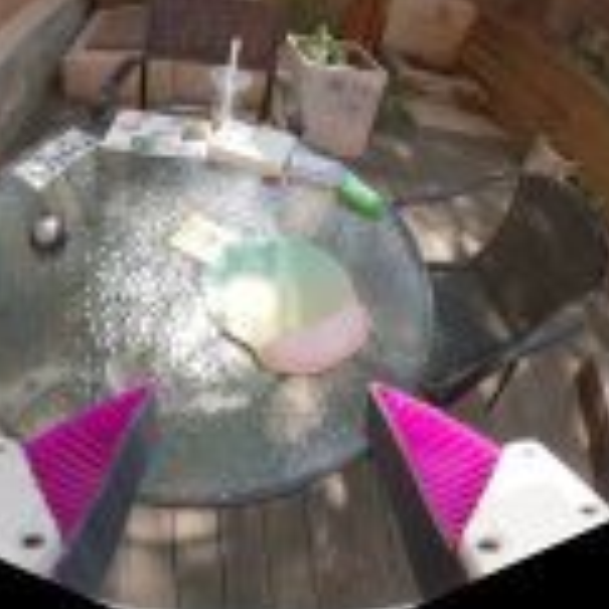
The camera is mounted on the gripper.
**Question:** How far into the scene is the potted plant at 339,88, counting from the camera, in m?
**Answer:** 1.906 m

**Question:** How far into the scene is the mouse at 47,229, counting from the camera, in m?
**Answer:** 0.559 m

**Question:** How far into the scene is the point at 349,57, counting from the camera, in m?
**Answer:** 2.150 m

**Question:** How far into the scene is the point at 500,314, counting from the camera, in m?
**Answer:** 1.238 m

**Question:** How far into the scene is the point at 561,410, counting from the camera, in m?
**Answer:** 1.543 m

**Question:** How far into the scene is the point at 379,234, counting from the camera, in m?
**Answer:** 0.773 m

